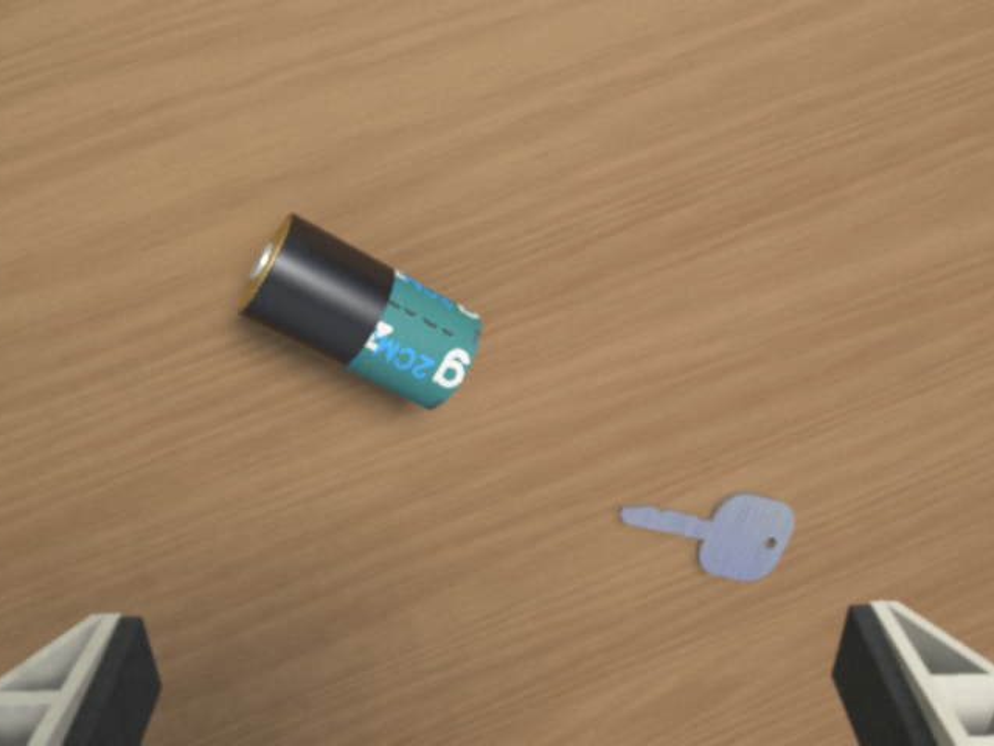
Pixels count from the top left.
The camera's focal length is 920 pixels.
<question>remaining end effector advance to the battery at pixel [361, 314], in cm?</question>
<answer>10.9</answer>
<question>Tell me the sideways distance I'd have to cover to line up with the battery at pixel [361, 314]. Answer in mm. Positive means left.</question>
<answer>+29</answer>
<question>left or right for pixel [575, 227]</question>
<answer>right</answer>
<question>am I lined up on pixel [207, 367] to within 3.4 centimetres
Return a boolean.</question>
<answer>false</answer>
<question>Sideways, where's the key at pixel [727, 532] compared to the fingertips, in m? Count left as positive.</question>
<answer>-0.069</answer>
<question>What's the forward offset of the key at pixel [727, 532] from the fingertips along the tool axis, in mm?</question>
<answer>139</answer>
